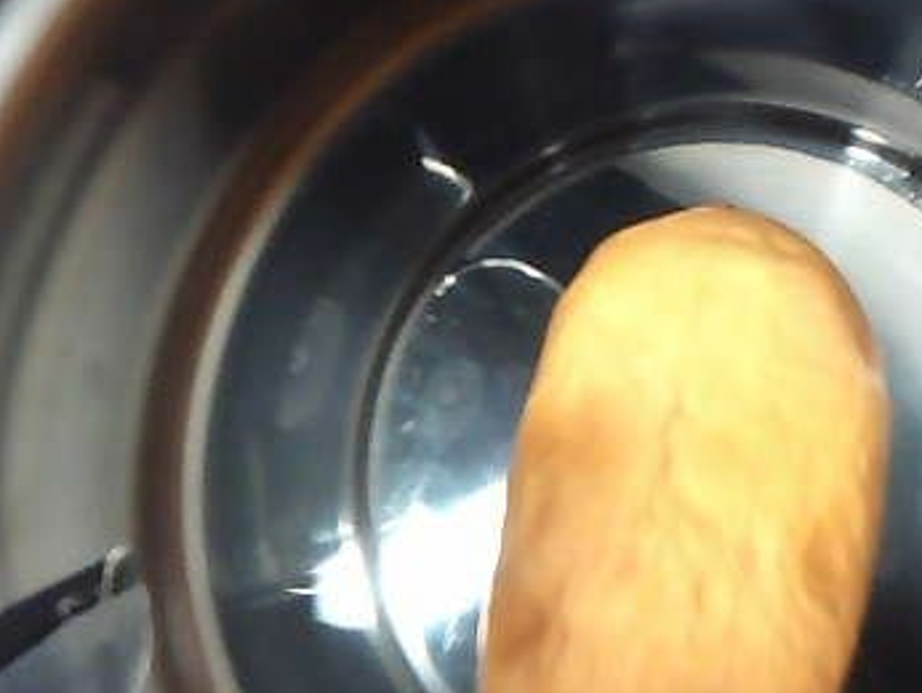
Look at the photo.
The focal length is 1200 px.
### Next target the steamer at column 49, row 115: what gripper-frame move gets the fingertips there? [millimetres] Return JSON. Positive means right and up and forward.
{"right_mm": -62, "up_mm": 47, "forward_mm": 28}

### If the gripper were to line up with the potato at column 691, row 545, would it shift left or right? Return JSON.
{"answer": "right"}

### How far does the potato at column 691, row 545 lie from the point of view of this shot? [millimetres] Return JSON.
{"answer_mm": 151}

